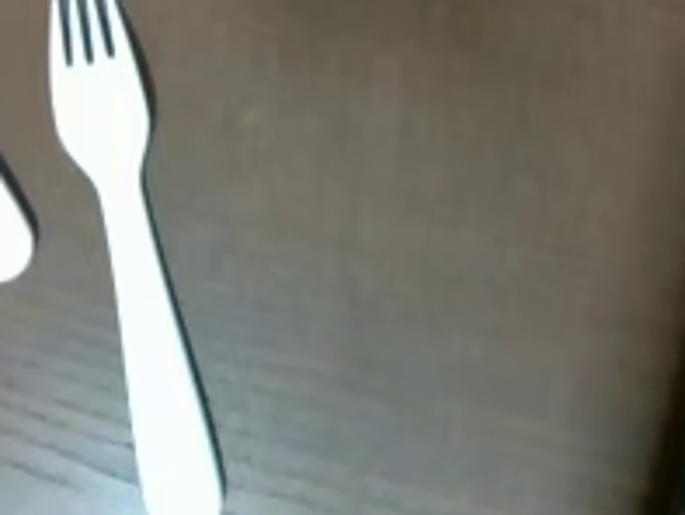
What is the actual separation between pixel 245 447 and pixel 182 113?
0.099 metres

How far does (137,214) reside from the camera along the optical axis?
326 millimetres

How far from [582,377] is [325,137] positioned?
103 millimetres

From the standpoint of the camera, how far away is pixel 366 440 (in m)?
0.334

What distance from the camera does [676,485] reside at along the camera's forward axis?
0.337 metres

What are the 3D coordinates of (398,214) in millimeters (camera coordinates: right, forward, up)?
(16, 331, 13)

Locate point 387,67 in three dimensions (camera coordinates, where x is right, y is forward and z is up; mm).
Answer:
(13, 329, 56)

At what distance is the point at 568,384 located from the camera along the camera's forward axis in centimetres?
33.5

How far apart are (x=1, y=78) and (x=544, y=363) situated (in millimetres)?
179

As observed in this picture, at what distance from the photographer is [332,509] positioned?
335mm

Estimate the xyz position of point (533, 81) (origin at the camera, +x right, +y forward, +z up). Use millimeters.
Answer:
(55, 331, 51)

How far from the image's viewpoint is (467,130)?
0.331 m

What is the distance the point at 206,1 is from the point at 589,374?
0.511ft

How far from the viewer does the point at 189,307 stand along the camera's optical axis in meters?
0.330

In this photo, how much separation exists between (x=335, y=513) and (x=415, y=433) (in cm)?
3.3

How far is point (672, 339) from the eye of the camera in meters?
0.336

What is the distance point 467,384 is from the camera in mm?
334

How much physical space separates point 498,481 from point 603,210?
8.5cm
